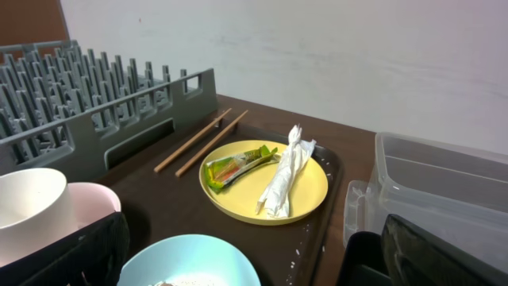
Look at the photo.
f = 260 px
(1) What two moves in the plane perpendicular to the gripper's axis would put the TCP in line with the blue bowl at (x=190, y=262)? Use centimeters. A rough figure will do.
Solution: left: 6, down: 13
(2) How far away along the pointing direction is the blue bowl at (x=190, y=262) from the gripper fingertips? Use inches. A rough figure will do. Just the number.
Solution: 4
